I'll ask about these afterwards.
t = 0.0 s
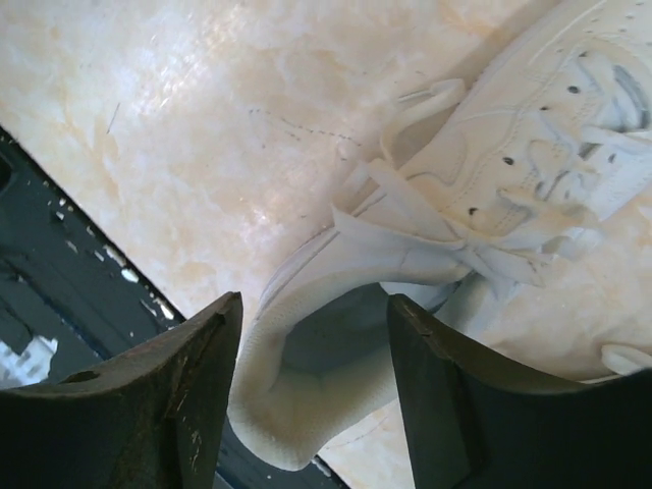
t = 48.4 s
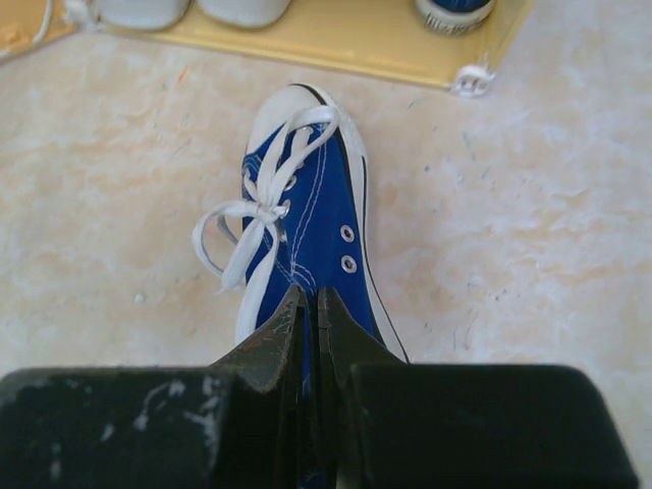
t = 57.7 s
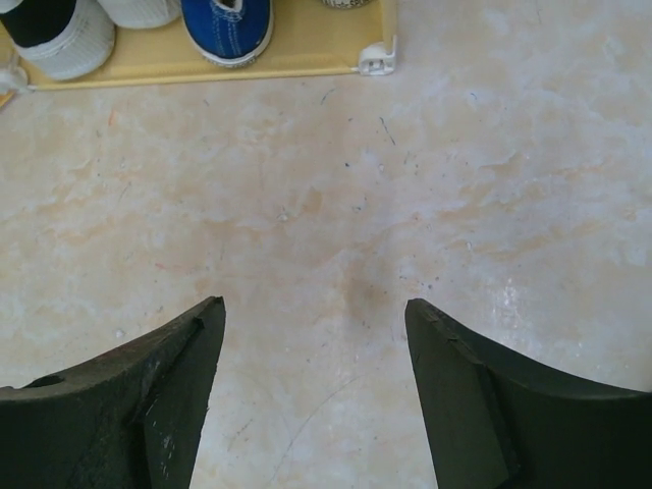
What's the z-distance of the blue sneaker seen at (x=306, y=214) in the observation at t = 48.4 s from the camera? Approx. 19.2 cm
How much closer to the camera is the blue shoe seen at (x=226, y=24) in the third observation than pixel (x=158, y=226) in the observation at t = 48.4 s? 4.9 cm
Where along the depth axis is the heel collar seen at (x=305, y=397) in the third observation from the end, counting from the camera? Approx. 17.3 cm
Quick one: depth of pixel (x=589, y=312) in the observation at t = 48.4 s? Approx. 27.5 cm
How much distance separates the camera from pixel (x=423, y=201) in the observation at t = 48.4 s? Approx. 30.0 cm
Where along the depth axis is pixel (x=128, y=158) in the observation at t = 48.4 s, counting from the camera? Approx. 31.7 cm
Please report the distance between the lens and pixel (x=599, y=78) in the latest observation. Approx. 27.0 cm
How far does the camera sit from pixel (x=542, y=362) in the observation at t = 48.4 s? Approx. 26.8 cm
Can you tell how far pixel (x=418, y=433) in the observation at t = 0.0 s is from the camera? Approx. 11.0 cm
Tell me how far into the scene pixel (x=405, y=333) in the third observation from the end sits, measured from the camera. Approx. 12.3 cm
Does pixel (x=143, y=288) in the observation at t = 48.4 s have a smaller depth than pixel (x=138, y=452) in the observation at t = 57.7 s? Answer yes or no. No
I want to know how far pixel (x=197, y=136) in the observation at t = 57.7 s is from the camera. Approx. 33.1 cm
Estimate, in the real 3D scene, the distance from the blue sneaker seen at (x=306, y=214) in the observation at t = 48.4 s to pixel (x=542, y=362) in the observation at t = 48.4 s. Approx. 19.7 cm
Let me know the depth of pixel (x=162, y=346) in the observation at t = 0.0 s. Approx. 9.1 cm
